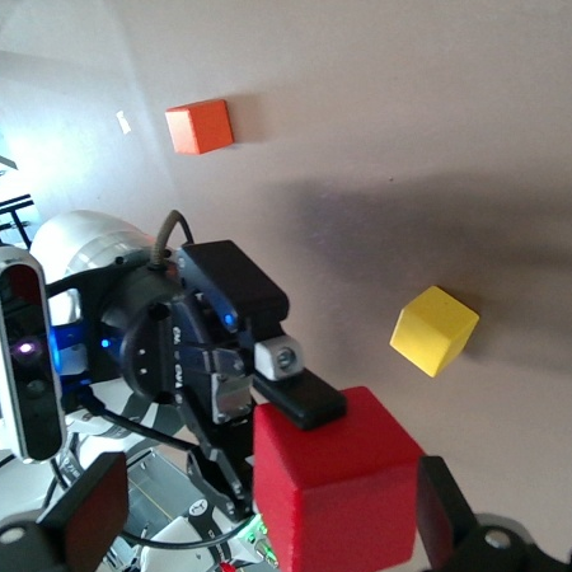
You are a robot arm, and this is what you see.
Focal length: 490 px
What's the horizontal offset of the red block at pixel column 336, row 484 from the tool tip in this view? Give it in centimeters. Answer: right: 2.0
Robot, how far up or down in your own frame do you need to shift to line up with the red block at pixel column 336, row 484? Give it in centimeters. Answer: down: 0.5
